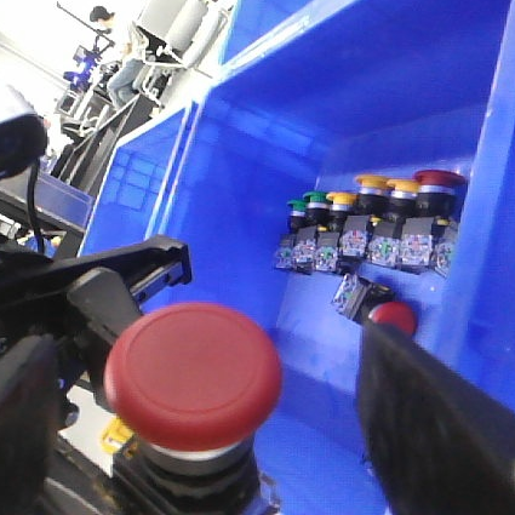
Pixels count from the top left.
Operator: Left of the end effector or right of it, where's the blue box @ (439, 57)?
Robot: Confirmed: right.
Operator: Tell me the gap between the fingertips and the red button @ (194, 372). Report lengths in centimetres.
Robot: Around 0.8 centimetres to the red button @ (194, 372).
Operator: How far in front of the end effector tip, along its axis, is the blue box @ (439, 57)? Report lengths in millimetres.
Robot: 314 millimetres in the pointing direction.
